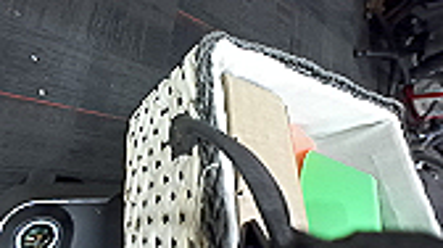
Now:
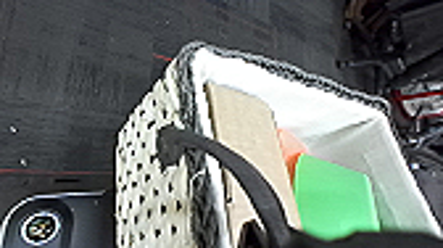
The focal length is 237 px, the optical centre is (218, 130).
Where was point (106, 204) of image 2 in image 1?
[111, 208]
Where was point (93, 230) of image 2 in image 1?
[94, 239]
